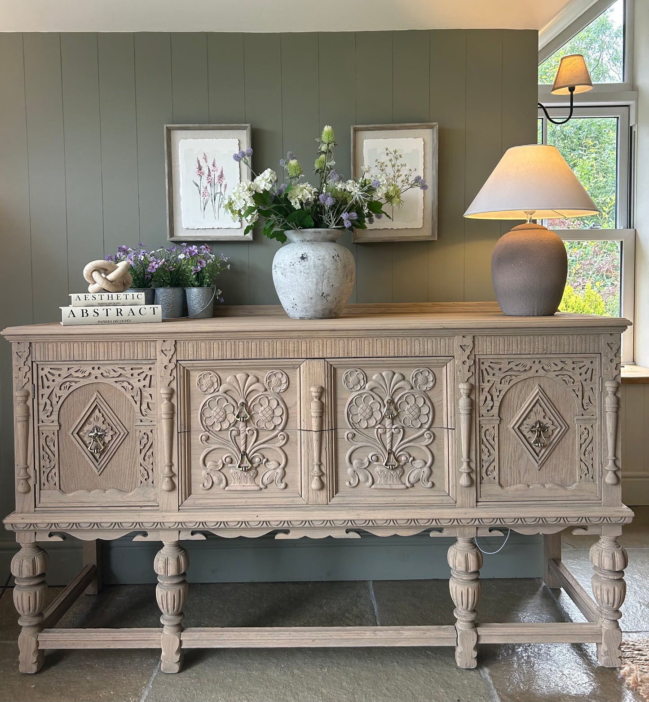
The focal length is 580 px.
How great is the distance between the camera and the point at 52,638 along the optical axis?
6.20ft

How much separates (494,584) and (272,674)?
106 centimetres

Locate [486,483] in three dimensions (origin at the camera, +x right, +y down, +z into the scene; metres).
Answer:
(0.52, 0.43, 1.89)

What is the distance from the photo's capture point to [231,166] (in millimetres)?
2412

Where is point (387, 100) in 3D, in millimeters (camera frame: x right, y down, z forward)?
(261, -1039, 2422)

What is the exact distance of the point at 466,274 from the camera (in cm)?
249

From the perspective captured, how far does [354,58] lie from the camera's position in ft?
7.89

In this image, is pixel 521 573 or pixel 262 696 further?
pixel 521 573

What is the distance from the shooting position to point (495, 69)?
7.94 ft

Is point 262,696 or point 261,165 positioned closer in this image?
point 262,696

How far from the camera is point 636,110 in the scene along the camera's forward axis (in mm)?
3340

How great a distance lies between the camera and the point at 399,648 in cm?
204

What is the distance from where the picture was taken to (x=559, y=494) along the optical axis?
74.6 inches

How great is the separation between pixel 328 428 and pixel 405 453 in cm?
26

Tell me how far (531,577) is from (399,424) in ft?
3.85

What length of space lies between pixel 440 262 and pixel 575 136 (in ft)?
5.14

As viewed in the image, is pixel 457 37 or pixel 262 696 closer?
pixel 262 696

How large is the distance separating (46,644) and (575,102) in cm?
366

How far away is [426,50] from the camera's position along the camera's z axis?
241cm

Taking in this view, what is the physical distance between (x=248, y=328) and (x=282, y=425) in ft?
1.10

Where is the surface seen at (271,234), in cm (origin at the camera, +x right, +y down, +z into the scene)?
(-19, -42, 213)
